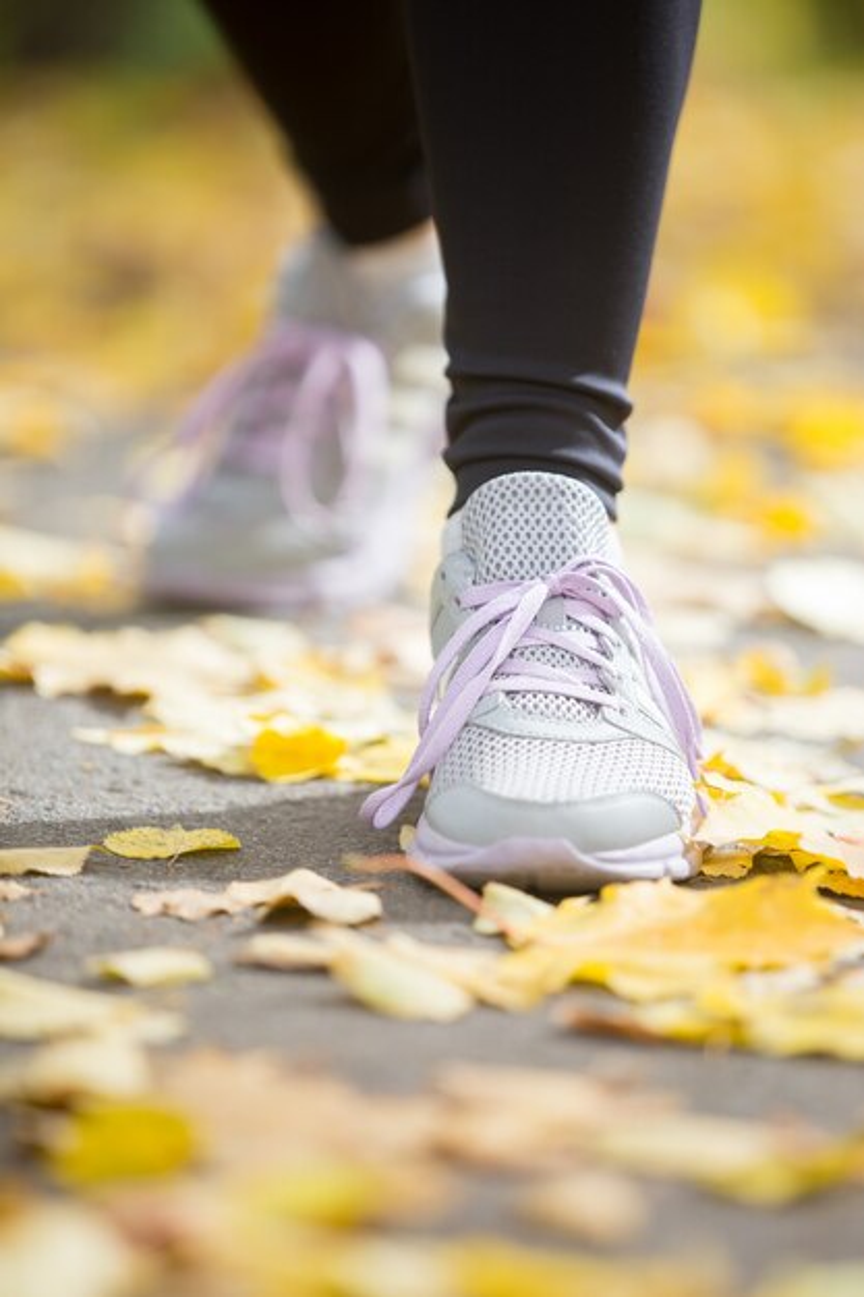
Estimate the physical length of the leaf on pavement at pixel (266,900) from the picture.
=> 7.7 cm
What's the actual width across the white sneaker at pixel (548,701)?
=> 8.8 cm
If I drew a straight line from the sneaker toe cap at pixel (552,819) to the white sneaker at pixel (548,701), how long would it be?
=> 5.2 cm
